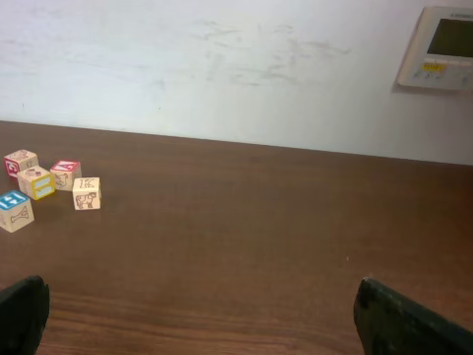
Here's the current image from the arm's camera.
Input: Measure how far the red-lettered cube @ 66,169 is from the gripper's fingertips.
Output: 38.2 cm
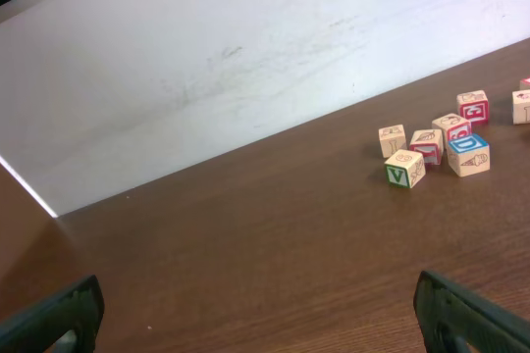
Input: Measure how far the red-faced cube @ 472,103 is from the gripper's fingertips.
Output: 41.8 cm
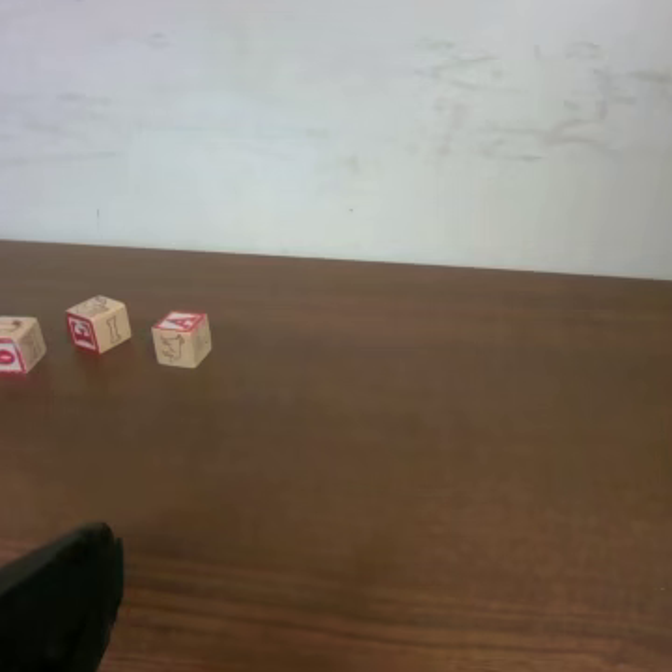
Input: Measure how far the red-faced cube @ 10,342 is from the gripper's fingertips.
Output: 42.5 cm
